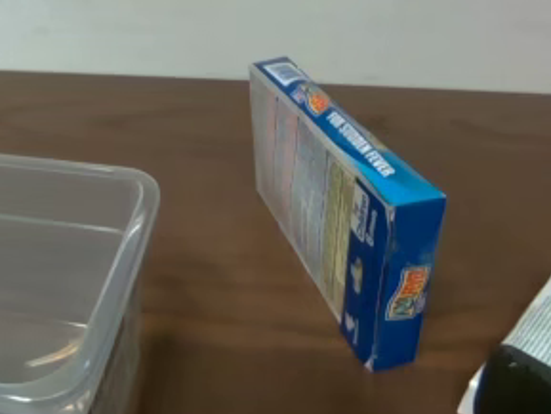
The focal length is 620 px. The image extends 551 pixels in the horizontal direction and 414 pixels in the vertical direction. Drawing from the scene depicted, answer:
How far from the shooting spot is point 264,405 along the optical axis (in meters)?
0.30

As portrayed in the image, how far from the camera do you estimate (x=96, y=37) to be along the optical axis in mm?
583

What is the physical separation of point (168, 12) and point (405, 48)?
0.735ft

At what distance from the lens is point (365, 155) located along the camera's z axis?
0.29 meters

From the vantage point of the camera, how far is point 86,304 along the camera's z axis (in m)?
0.31

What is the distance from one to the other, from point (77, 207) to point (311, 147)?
0.407 ft

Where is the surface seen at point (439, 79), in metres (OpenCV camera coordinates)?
(0.152, -0.122, 0.614)

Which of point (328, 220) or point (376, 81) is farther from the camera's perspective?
point (376, 81)

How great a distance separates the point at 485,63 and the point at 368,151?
14.28 inches

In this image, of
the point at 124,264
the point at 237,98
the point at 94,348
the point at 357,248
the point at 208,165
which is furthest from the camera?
the point at 237,98

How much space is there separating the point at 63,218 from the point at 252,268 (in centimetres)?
13.2

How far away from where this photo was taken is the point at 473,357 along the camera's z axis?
33.6cm

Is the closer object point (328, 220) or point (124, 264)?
point (124, 264)

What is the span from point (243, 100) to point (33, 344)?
1.065ft

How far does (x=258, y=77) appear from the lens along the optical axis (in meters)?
0.38

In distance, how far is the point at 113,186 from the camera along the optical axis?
0.26 metres

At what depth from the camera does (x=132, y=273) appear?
0.22 metres

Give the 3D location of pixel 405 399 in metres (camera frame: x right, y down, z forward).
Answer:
(0.058, 0.089, 0.309)

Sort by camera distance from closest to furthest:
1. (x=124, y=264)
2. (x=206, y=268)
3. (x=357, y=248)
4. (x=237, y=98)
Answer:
1. (x=124, y=264)
2. (x=357, y=248)
3. (x=206, y=268)
4. (x=237, y=98)

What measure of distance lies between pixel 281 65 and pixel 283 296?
138mm

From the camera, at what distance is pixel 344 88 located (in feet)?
1.98

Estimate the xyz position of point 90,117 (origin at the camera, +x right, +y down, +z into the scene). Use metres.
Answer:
(-0.159, -0.077, 0.513)

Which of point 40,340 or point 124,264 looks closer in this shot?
point 124,264
